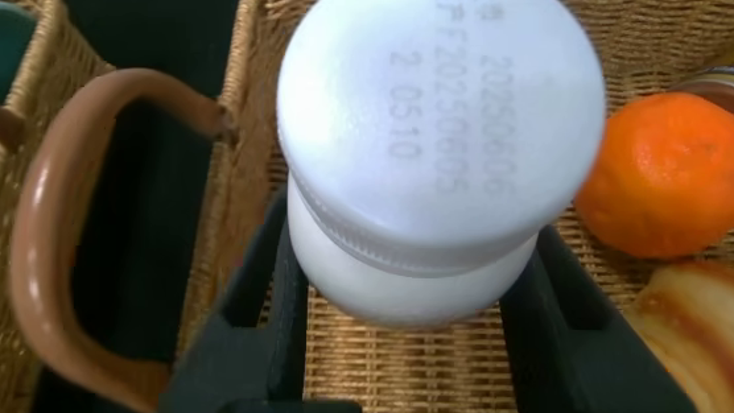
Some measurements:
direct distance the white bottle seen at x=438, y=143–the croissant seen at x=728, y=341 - 17.7 cm.
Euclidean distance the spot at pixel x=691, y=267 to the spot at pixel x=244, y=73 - 22.4 cm.
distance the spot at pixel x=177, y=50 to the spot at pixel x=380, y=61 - 27.4 cm.
